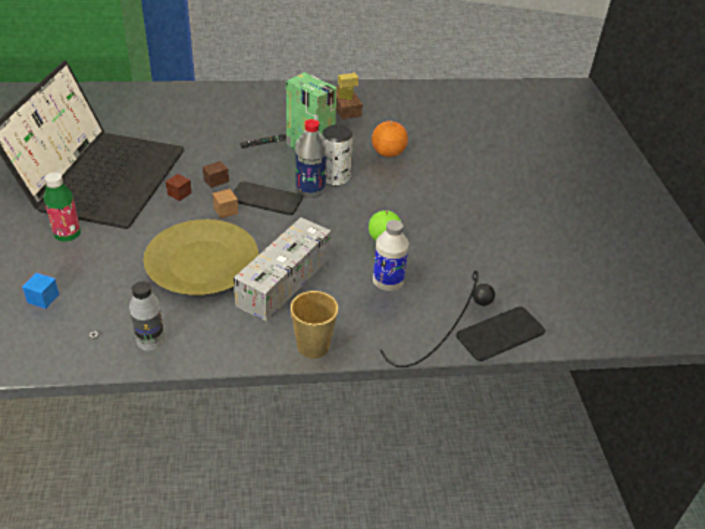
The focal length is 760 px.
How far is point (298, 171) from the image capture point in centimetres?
162.3

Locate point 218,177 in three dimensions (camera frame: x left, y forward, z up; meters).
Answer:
(0.293, 1.658, 0.191)

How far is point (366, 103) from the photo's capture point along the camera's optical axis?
6.454 ft

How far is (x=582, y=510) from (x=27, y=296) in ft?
4.806

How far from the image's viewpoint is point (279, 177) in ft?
5.611

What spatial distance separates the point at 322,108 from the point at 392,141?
181mm

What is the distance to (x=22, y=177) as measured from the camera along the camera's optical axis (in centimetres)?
153.2

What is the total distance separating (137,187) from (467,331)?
0.773 meters

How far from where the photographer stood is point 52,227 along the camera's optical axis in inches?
58.93

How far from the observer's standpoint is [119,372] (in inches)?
50.25

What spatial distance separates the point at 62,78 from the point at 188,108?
333 millimetres

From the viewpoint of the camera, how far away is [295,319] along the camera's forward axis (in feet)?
4.128

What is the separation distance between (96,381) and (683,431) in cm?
126.8

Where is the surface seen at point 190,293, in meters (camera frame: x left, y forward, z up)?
(0.298, 1.394, -0.052)

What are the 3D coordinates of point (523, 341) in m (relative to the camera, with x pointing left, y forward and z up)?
(-0.306, 1.369, -0.138)

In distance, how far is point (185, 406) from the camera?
7.132 ft

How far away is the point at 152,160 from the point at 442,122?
28.33 inches

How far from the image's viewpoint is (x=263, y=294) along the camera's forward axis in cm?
133.5
